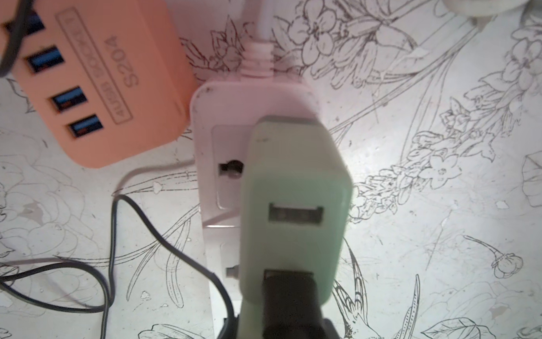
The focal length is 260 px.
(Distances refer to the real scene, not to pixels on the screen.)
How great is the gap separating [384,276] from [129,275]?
0.533 feet

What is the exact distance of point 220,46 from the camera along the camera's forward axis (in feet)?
0.39

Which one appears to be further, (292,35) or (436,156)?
(436,156)

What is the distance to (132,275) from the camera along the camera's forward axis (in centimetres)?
16.3

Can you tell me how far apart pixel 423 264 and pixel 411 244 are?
0.75 inches

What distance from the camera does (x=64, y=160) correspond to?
13.5 cm

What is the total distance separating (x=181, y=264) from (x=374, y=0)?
0.16 meters

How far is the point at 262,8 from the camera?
113 mm

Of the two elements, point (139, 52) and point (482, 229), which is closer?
point (139, 52)

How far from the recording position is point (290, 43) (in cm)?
11.8

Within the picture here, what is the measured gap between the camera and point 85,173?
0.14m

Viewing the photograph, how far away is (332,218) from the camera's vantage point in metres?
0.06

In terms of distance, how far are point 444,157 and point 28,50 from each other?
18.1 cm

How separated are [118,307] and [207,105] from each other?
15.2cm

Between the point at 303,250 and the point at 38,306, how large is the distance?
196 millimetres

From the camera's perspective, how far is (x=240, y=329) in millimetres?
75

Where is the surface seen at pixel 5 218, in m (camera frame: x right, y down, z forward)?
(-0.143, 0.025, 0.146)

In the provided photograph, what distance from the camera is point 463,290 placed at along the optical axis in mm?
177

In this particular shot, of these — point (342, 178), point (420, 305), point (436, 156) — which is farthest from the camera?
point (420, 305)

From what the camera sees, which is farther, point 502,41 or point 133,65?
point 502,41

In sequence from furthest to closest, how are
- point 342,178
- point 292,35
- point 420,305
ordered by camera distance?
point 420,305 > point 292,35 > point 342,178

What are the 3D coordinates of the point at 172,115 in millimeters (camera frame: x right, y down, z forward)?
(-35, -18, 97)

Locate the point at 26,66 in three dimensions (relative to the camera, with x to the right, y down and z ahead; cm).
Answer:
(-8.0, -3.1, 9.1)
